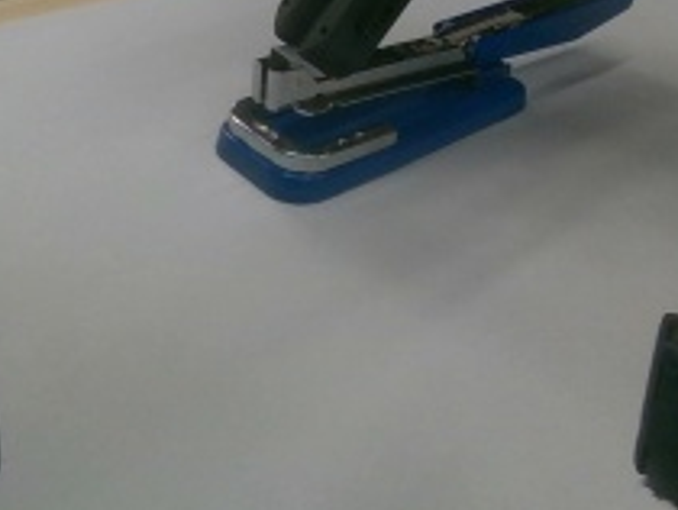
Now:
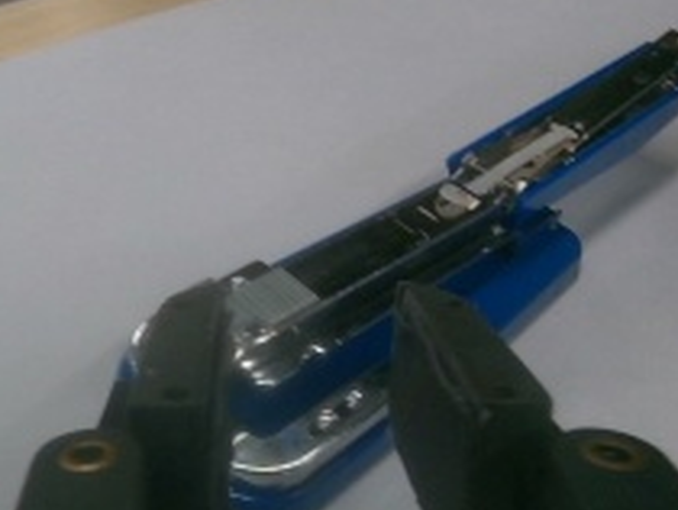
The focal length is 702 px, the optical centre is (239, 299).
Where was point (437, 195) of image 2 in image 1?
[424, 41]
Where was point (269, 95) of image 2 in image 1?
hidden
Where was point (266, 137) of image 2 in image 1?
hidden
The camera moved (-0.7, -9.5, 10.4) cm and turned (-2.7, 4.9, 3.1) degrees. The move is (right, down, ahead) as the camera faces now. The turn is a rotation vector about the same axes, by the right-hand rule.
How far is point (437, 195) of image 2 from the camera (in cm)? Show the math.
Same point in image 1: (424, 41)
Lens distortion: small
With the camera's turn undone = (424, 41) rotated by (2.7, -4.9, -3.1) degrees = (349, 0)
Disparity in y = 0 - 195 = -195 px
Pixels from centre = 0 - 299 = -299 px
Depth = (focal length · move down - pixels from centre · move ahead) / disparity = (702 · (-9.5) - (-299) · 10.4) / (-195) = (-6669 - (-3109.6)) / (-195) = -3559.4 / (-195) = 18.3 cm
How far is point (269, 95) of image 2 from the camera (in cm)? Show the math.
Same point in image 1: hidden, so can't triangulate
Estimated depth ≈ 27.3 cm
